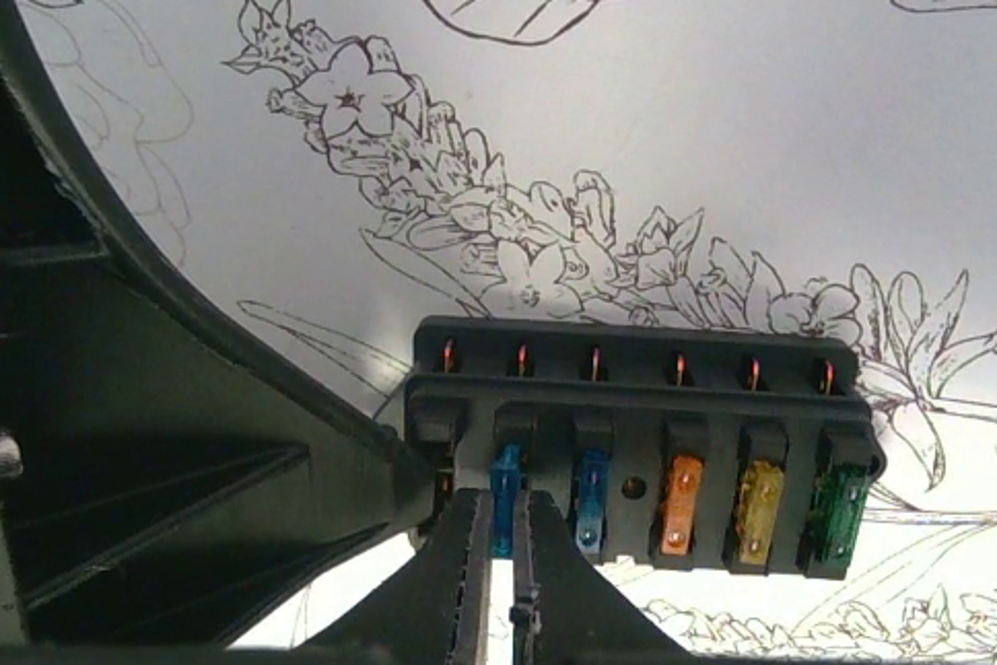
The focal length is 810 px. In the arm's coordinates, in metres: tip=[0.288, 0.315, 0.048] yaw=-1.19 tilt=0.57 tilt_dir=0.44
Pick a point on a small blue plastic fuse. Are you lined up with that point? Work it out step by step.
Small blue plastic fuse: pixel (594, 470)
Spot straight below the gripper: (485, 485)
Offset right in the picture ≈ 0.021 m
Offset up in the picture ≈ 0.006 m
Picture right, in the arm's axes = (cos(yaw), sin(yaw)) = (cos(-1.19), sin(-1.19)) = (0.372, -0.928)
Picture up, in the arm's axes = (-sin(yaw), cos(yaw)) = (0.928, 0.372)
Move = offset right × picture right + offset up × picture up = 0.021 × (0.372, -0.928) + 0.006 × (0.928, 0.372) = (0.013, -0.017) m
Target = tip + move = (0.288, 0.315) + (0.013, -0.017) = (0.301, 0.298) m
Distance to move = √(0.013² + (-0.017)²) = 0.021 m
Lined up (within 0.02 m)? 0.021 ≥ 0.02, so no
